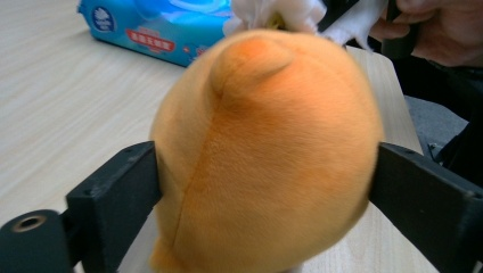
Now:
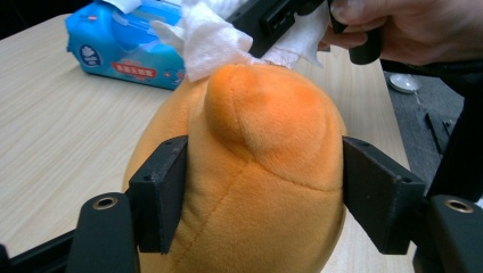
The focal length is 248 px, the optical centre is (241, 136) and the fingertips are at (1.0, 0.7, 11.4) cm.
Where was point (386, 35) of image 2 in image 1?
[424, 31]
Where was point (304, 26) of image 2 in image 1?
[364, 7]
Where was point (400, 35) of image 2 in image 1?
[440, 33]
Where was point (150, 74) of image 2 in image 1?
[168, 47]
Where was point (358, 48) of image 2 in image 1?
[396, 40]
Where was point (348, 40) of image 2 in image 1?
[389, 30]
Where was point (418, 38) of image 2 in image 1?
[459, 38]
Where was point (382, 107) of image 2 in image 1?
[399, 111]
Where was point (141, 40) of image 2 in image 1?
[164, 8]
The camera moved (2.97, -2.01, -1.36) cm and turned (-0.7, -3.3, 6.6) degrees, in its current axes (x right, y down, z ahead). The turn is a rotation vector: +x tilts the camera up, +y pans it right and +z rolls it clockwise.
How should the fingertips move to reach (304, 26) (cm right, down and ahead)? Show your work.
In image 1: (364, 7)
Lens distortion: small
Without the rotation = (364, 7) rotated by (0.7, 3.3, -6.6) degrees = (367, -15)
Parallax in x = 367 - 304 = 63 px
Pixels from centre = 367 - 241 = 126 px
Depth = (focal length × move right - pixels from centre × move ahead) / parallax = (248 × 2.97 - 126 × (-1.36)) / 63 = (736.56 - (-171.36)) / 63 = 907.92 / 63 = 14.4 cm
Right of the camera = (x - centre x) × depth / focal length = (304 - 241) × 14.4 / 248 = 3.7 cm
Down from the camera = (y - centre y) × depth / focal length = (26 - 136) × 14.4 / 248 = -6.4 cm
From the fingertips = (right, down, depth) - fingertips = (3.7, -6.4, 14.4) - (1.0, 0.7, 11.4) = (2.7, -7.1, 3.0) cm
Is that point where the fingertips would close? no
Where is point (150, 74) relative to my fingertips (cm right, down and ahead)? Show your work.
In image 1: (168, 47)
Lens distortion: small
Without the rotation = (168, 47) rotated by (0.7, 3.3, -6.6) degrees = (173, 53)
Parallax in x = 173 - 150 = 23 px
Pixels from centre = 173 - 241 = -68 px
Depth = (focal length × move right - pixels from centre × move ahead) / parallax = (248 × 2.97 - (-68) × (-1.36)) / 23 = (736.56 - 92.48) / 23 = 644.08 / 23 = 28.0 cm
Right of the camera = (x - centre x) × depth / focal length = (150 - 241) × 28.0 / 248 = -10.3 cm
Down from the camera = (y - centre y) × depth / focal length = (74 - 136) × 28.0 / 248 = -7.0 cm
From the fingertips = (right, down, depth) - fingertips = (-10.3, -7.0, 28.0) - (1.0, 0.7, 11.4) = (-11.3, -7.7, 16.6) cm
Is that point where the fingertips would close? no
